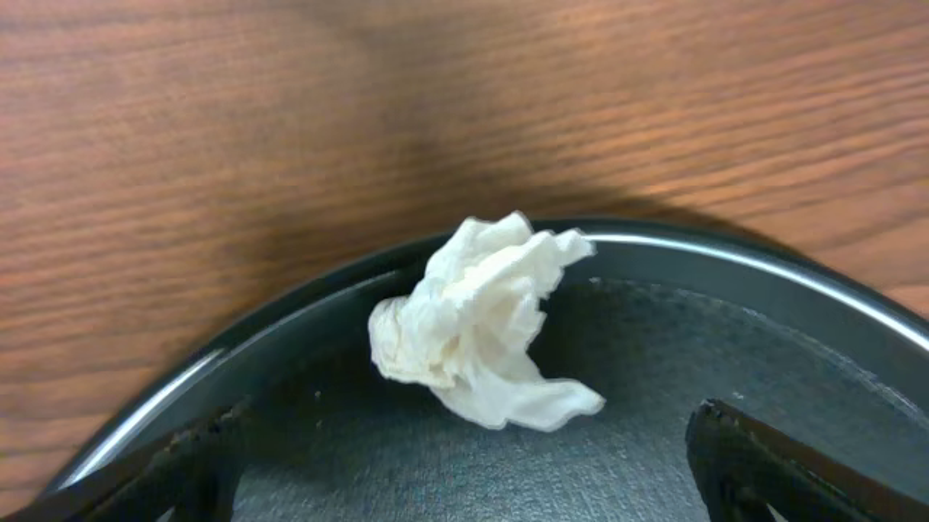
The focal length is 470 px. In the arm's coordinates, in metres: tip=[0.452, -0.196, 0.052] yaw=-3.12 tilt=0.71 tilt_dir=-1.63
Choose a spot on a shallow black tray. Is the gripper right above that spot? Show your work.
Shallow black tray: pixel (694, 316)
Where the gripper would land: (454, 416)
Error right in the image: about 0.080 m
Error up in the image: about 0.030 m
Image right, in the arm's axes = (cos(yaw), sin(yaw)) = (cos(-3.12), sin(-3.12)) = (-1.000, -0.022)
Image up, in the arm's axes = (-sin(yaw), cos(yaw)) = (0.022, -1.000)
Move = error right * image right + error up * image up = 0.080 * (-1.000, -0.022) + 0.030 * (0.022, -1.000) = (-0.079, -0.032) m
Target = tip + move = (0.452, -0.196) + (-0.079, -0.032) = (0.373, -0.228) m
Distance to move = sqrt((-0.079)^2 + (-0.032)^2) = 0.085 m
Lined up (within 0.02 m)? 0.085 >= 0.02, so no
